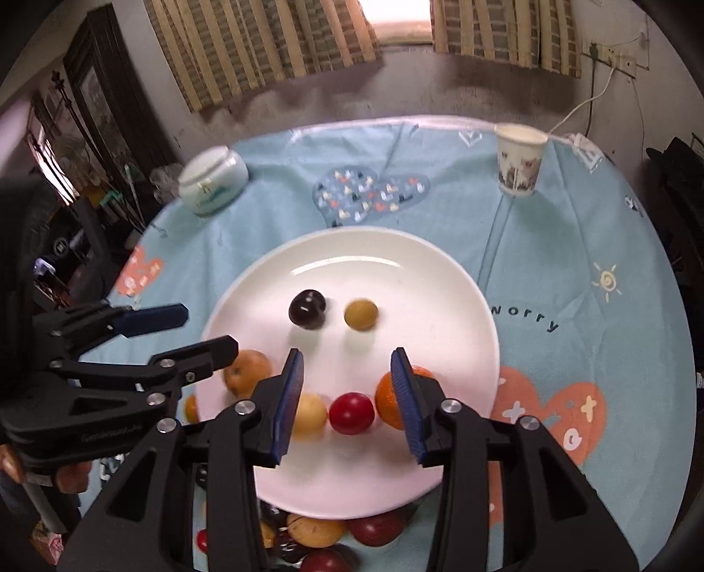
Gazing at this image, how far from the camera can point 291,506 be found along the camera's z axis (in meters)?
0.14

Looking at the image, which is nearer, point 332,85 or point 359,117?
point 332,85

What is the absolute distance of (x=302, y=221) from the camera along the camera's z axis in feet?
1.15

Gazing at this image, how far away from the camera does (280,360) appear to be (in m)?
0.23

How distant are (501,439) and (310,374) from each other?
0.582 feet

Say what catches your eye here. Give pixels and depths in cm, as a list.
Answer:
- red fruit (352,412): 17.0 cm
- brownish-yellow fruit (246,372): 19.8 cm
- small yellow-green fruit (361,313): 22.0 cm
- paper cup (519,162): 25.0 cm
- white plate (408,273): 24.4 cm
- lidded ceramic jar (213,182): 38.6 cm

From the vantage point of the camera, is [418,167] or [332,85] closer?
[418,167]

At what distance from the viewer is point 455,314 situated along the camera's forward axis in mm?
208

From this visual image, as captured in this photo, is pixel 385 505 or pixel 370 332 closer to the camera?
pixel 385 505

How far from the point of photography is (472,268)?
0.812ft

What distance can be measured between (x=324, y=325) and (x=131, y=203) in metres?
1.86

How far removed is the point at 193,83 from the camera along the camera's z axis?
791 millimetres

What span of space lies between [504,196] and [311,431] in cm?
33.9

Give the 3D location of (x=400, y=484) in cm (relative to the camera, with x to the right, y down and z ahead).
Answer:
(3.4, 13.1, 14.2)

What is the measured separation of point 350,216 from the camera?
1.094ft

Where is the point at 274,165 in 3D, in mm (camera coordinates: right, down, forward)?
(-135, -224, 447)

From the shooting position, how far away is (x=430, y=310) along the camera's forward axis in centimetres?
22.4

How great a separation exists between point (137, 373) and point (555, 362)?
0.909 ft
